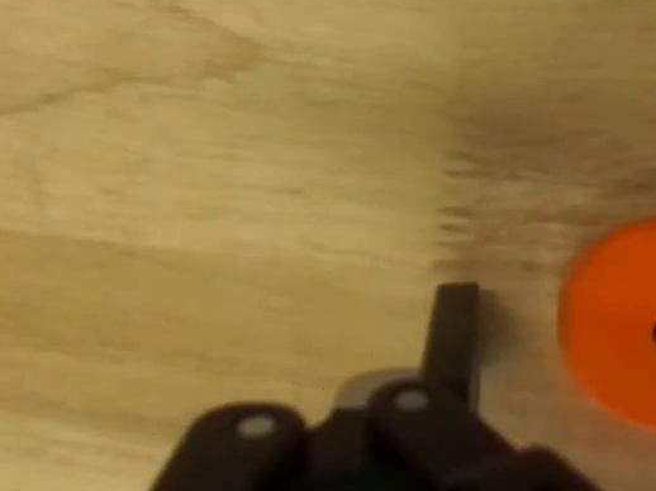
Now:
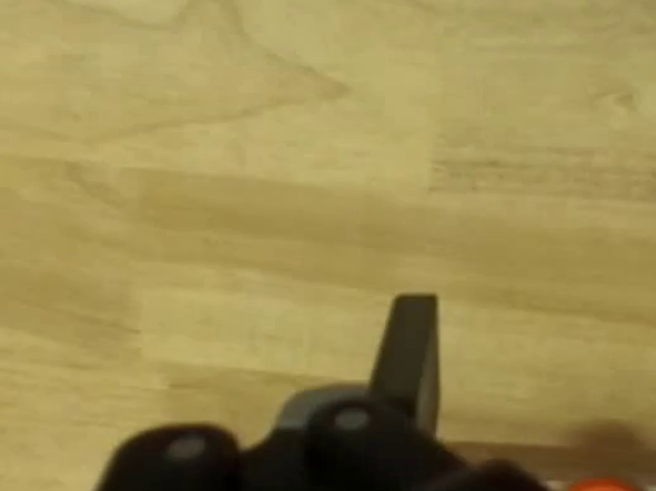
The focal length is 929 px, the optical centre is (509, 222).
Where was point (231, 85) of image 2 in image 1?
[13, 39]
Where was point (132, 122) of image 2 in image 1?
out of view
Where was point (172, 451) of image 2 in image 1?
on the gripper
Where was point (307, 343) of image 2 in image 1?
out of view
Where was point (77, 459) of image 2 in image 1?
out of view
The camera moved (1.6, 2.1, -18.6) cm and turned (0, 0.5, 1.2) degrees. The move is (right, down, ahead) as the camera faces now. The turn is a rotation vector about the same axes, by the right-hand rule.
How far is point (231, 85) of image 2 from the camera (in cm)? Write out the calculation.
Same point in image 1: (13, 39)
Lens distortion: small
Without the rotation = (13, 39) rotated by (0, -0.5, -1.2) degrees = (-1, 49)
Shift in x = -1 − 231 = -232 px
Pixels from centre = -1 − 509 = -510 px
Depth = (focal length × move right − pixels from centre × move ahead) / shift = (929 × 1.6 − (-510) × (-18.6)) / (-232) = (1486.4 − 9486) / (-232) = -7999.6 / (-232) = 34.5 cm
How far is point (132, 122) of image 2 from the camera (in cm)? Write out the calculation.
Same point in image 1: out of view, so can't triangulate
Depth ≈ 35.2 cm
